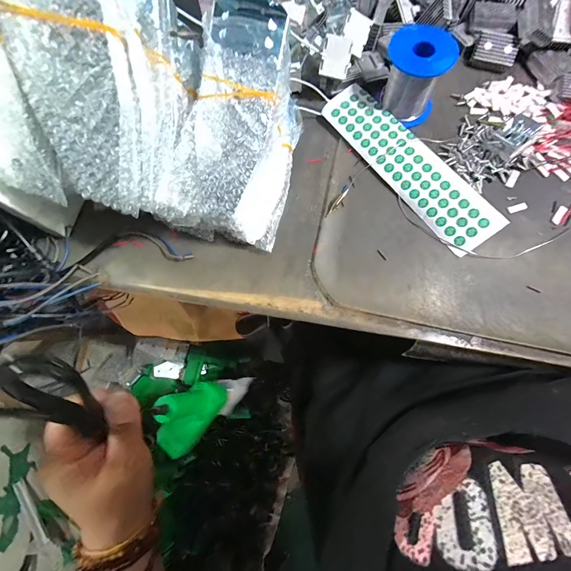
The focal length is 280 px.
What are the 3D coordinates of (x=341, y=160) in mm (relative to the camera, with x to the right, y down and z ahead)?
(63, -140, 312)

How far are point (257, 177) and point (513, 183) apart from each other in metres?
0.274

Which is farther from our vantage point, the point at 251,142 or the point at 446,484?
the point at 251,142

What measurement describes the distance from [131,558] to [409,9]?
0.616m

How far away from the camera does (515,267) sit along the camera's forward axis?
0.893 feet

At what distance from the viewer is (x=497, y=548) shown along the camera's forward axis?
142mm

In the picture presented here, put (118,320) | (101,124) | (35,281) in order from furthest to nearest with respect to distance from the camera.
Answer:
(118,320) > (35,281) > (101,124)

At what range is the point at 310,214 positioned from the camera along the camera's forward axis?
0.294 metres

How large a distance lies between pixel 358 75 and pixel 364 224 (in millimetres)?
188

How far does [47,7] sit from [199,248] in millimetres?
183

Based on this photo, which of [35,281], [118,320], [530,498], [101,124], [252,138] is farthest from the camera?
[118,320]

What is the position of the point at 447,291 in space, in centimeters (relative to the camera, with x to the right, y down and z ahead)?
(15.6, 0.6, 26.7)

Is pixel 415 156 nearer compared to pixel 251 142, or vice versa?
pixel 251 142

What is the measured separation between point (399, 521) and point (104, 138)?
305 mm

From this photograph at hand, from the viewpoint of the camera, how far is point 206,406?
441 millimetres

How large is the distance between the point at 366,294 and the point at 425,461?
137mm

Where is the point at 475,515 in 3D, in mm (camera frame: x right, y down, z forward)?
(106, 128, 155)

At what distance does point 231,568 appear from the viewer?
754mm

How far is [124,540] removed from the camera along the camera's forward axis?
7.81 inches

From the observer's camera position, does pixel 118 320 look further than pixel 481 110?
Yes

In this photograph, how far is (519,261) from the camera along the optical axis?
273mm

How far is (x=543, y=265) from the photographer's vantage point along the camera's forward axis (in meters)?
0.272

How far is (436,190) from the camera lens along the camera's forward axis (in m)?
0.281
